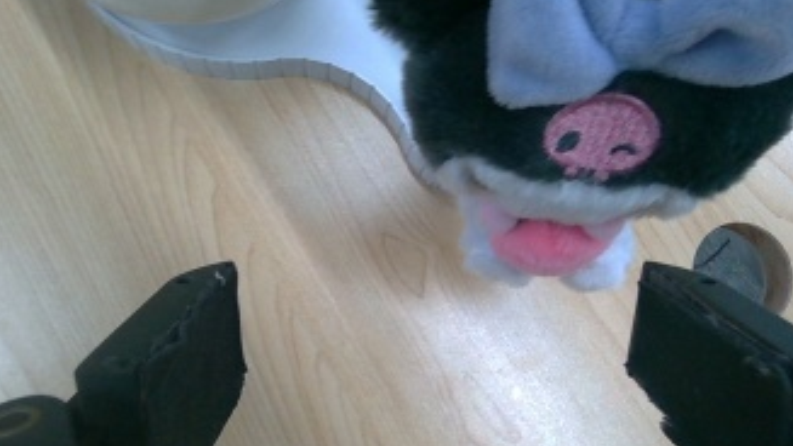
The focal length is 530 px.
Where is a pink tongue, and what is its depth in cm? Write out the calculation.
Location: (549, 248)
Opposite edges: (493, 248), (605, 248)
Size in the image = 605 - 493 = 112 px
Actual size ≈ 2.8 cm
Distance = focal length * actual size / size in the image = 530 * 2.8 / 112 = 13.2 cm
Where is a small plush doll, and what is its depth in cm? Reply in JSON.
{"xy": [607, 86], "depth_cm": 8.7}
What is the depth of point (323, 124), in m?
0.231
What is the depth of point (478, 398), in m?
0.224
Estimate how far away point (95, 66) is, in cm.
22.4
